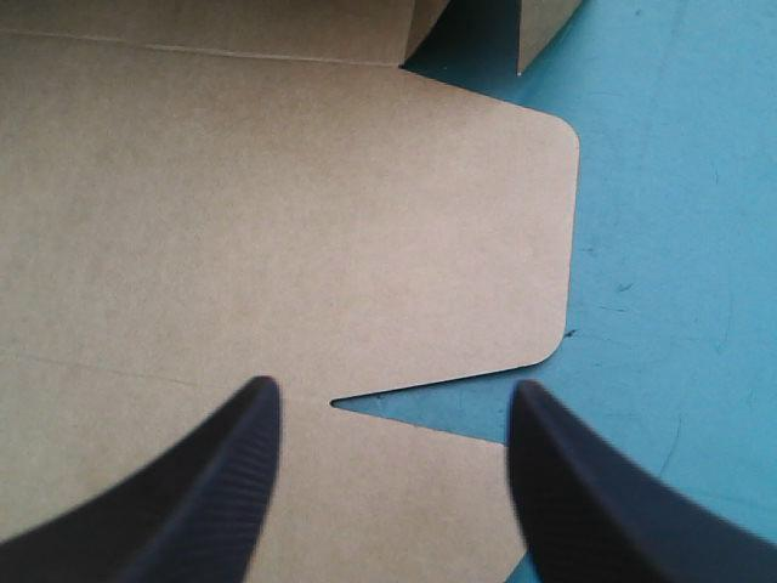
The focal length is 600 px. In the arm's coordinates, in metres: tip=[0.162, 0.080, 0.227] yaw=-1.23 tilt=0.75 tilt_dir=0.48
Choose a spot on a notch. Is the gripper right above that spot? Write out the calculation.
Notch: at (425, 407)
Going straight down, the gripper lands at: (428, 462)
Error right in the picture ≈ -0.001 m
Error up in the picture ≈ 0.023 m
Picture right, in the arm's axes = (cos(yaw), sin(yaw)) = (cos(-1.23), sin(-1.23)) = (0.334, -0.942)
Picture up, in the arm's axes = (-sin(yaw), cos(yaw)) = (0.942, 0.334)
Move = error right * picture right + error up * picture up = -0.001 * (0.334, -0.942) + 0.023 * (0.942, 0.334) = (0.021, 0.009) m
Goal = tip + move = (0.162, 0.080) + (0.021, 0.009) = (0.183, 0.089) m
Length of the move = sqrt(0.021^2 + 0.009^2) = 0.023 m
Lined up (within 0.02 m)? 0.023 >= 0.02, so no
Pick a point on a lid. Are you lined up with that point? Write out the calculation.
Lid: at (242, 219)
Going straight down, the gripper lands at: (428, 462)
Error right in the picture ≈ -0.091 m
Error up in the picture ≈ 0.113 m
Picture right, in the arm's axes = (cos(yaw), sin(yaw)) = (cos(-1.23), sin(-1.23)) = (0.334, -0.942)
Picture up, in the arm's axes = (-sin(yaw), cos(yaw)) = (0.942, 0.334)
Move = error right * picture right + error up * picture up = -0.091 * (0.334, -0.942) + 0.113 * (0.942, 0.334) = (0.076, 0.123) m
Goal = tip + move = (0.162, 0.080) + (0.076, 0.123) = (0.238, 0.203) m
Length of the move = sqrt(0.076^2 + 0.123^2) = 0.145 m
Lined up (within 0.02 m)? 0.145 >= 0.02, so no
